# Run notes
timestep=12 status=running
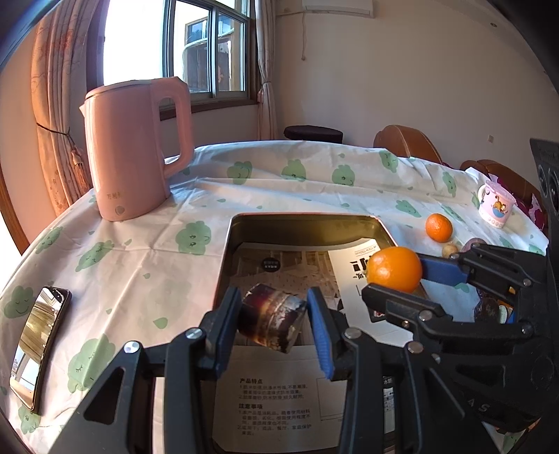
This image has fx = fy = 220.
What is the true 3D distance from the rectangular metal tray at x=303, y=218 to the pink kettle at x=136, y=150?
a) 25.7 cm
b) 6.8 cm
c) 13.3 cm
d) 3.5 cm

a

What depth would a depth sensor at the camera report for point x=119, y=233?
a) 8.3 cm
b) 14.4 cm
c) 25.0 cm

c

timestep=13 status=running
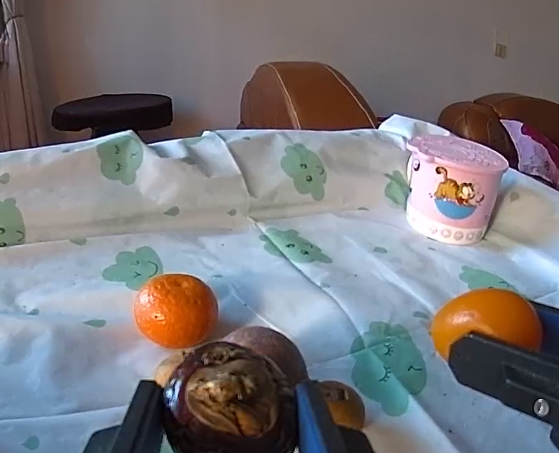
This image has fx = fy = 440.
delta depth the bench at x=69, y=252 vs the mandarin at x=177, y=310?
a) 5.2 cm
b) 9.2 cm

b

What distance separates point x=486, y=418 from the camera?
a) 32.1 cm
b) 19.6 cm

b

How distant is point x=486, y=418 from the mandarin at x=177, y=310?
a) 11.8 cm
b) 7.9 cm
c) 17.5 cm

c

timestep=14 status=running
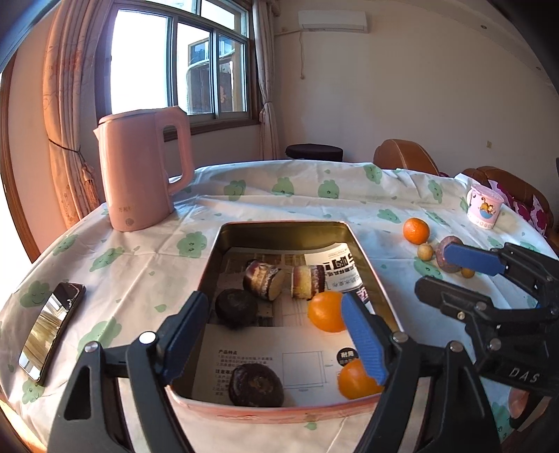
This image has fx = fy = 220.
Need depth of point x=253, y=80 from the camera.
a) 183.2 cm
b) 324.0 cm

a

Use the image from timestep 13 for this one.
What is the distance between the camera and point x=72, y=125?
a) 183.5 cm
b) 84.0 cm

a

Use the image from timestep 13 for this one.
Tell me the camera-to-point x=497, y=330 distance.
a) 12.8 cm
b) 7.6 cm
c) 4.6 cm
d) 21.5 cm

a

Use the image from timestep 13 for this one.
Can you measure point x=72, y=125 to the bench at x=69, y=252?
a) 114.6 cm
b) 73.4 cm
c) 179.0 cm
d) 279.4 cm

c

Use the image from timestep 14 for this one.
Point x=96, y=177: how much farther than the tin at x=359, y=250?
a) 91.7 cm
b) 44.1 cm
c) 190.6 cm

b

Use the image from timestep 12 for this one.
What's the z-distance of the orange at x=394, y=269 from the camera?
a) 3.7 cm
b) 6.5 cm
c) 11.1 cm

c

